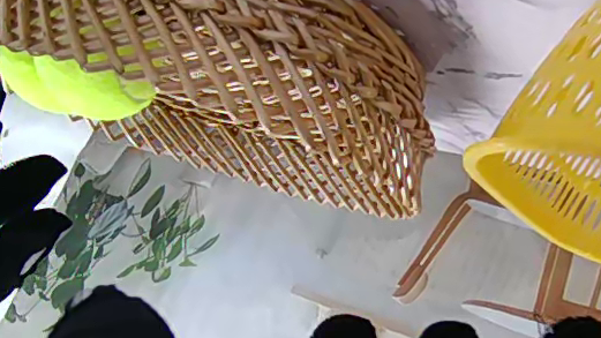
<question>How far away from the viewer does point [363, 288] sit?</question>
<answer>30.2 in.</answer>
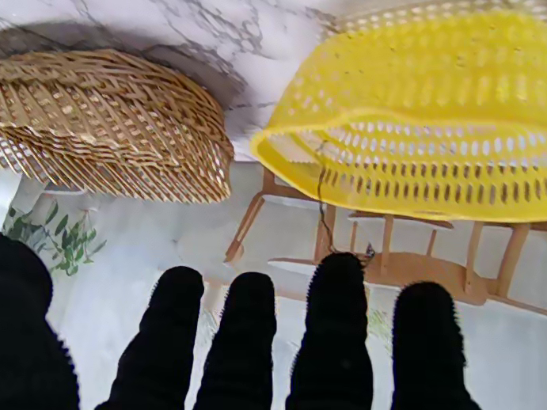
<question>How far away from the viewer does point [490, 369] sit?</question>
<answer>24.6 in.</answer>
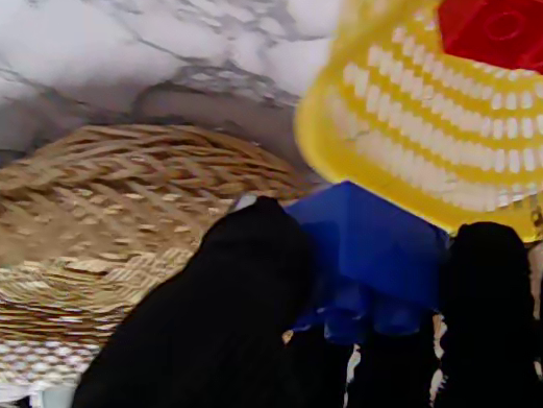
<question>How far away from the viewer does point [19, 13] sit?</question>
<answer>8.6 in.</answer>
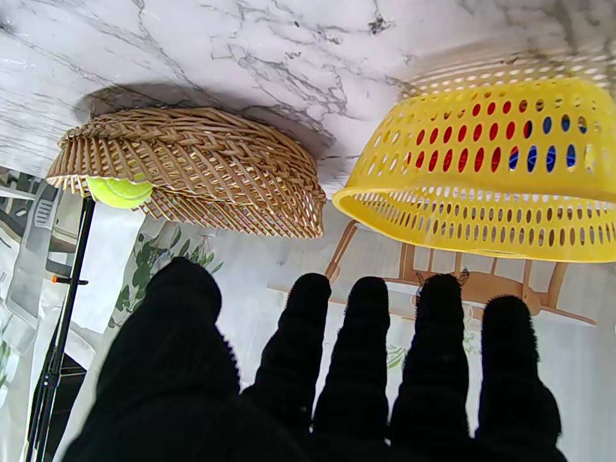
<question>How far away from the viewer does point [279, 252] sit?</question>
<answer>33.7 in.</answer>
